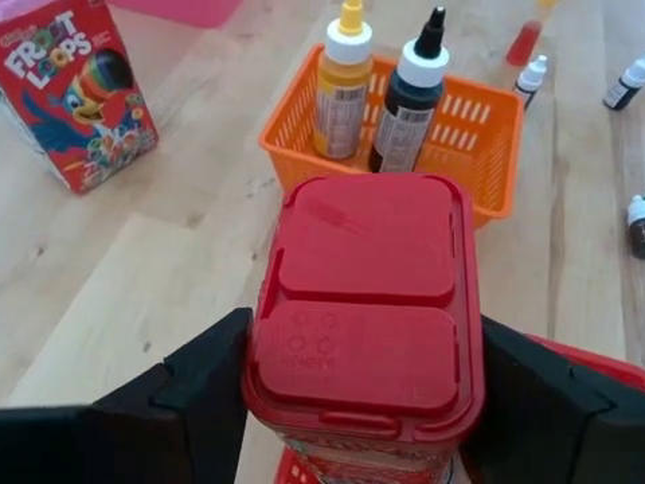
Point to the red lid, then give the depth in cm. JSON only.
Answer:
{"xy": [280, 390], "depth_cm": 8.1}

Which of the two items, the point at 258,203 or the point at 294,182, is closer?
the point at 294,182

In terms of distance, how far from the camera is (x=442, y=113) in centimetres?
32.5

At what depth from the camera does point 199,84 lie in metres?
0.37

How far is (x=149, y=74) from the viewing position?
1.227 feet

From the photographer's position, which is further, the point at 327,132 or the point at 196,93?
the point at 196,93

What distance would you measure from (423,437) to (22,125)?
275 mm

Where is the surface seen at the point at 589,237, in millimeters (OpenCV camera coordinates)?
(189, -3, 311)

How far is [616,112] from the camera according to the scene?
0.39 meters

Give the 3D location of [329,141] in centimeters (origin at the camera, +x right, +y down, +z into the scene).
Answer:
(0.5, -7.2, 31.3)

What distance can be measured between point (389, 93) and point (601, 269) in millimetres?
186

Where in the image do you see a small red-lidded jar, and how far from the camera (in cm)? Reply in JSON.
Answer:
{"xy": [363, 309], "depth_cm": 8.7}

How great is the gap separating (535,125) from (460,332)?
1.122 ft

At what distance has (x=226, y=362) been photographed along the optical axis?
0.251 ft

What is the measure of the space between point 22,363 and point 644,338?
1.214 feet

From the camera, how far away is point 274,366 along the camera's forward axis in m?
0.08

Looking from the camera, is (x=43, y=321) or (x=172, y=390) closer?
(x=172, y=390)

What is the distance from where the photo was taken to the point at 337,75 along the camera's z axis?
0.880ft

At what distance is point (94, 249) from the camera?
0.916 ft
